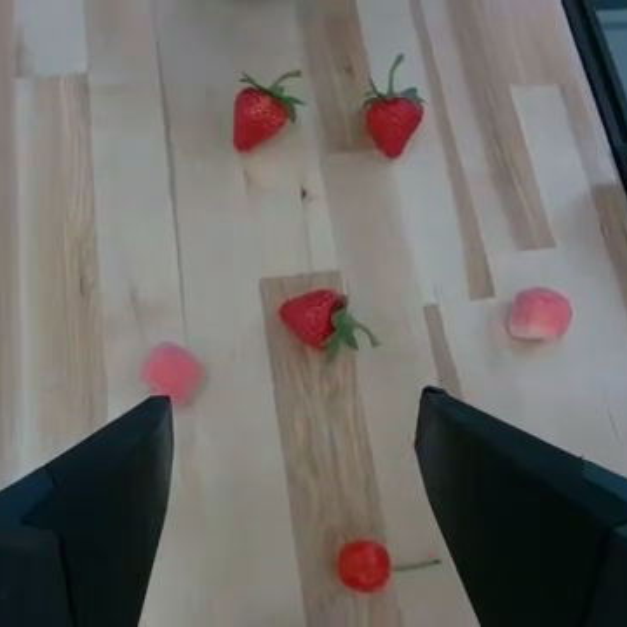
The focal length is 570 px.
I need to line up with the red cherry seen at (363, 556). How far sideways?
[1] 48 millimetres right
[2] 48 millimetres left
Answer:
[1] 48 millimetres right
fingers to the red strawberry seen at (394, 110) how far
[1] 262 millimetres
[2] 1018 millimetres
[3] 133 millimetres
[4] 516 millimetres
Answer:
[1] 262 millimetres
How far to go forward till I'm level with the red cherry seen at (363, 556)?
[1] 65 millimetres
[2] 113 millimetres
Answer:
[2] 113 millimetres
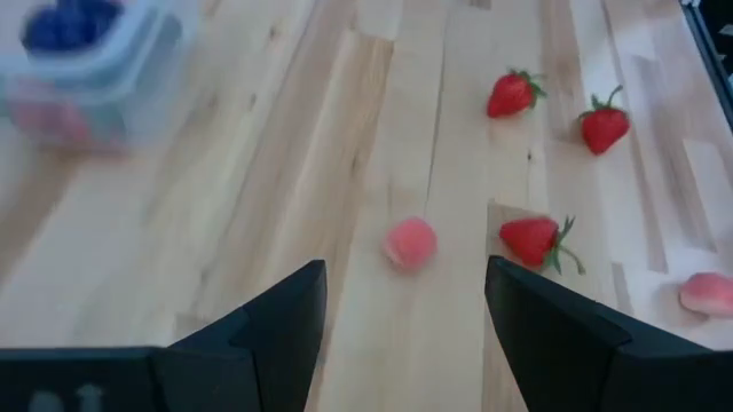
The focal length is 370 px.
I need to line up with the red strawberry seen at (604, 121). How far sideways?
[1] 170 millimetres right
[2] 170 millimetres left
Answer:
[1] 170 millimetres right
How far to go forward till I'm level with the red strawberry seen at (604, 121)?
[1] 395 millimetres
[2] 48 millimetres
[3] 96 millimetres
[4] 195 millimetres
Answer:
[4] 195 millimetres
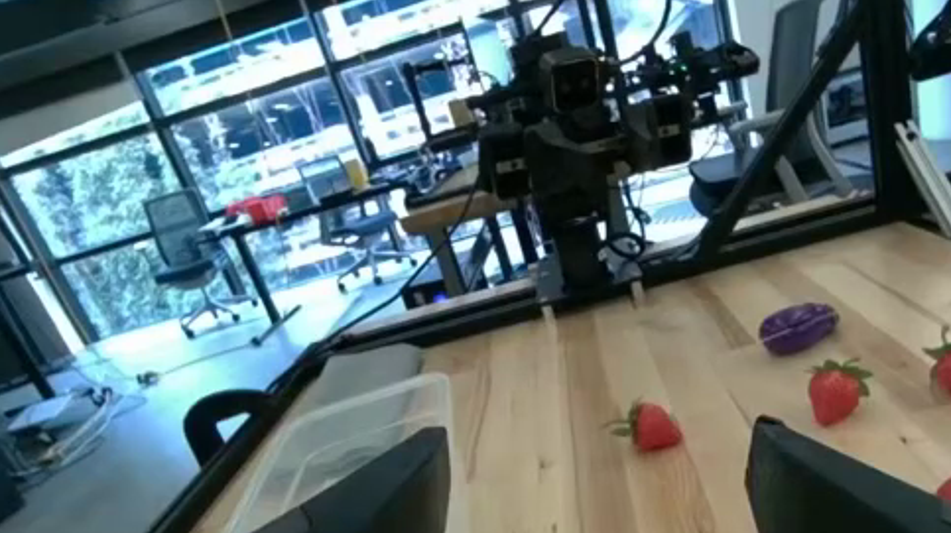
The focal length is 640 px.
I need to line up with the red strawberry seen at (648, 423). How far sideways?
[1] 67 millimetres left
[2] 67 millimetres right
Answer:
[2] 67 millimetres right
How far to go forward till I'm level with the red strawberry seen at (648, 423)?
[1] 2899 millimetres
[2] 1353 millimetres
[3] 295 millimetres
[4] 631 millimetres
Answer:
[3] 295 millimetres
